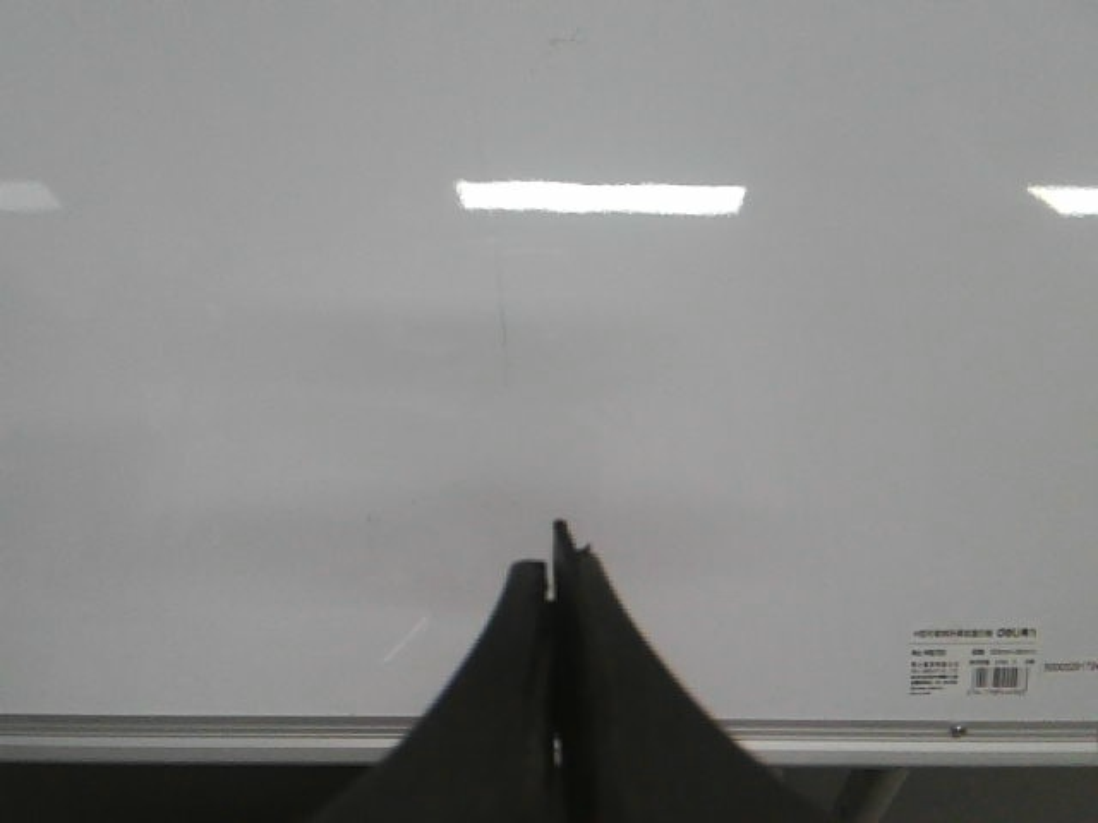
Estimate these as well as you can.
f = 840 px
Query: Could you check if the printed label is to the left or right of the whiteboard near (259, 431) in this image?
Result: right
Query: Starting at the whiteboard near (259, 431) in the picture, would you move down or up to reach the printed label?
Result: down
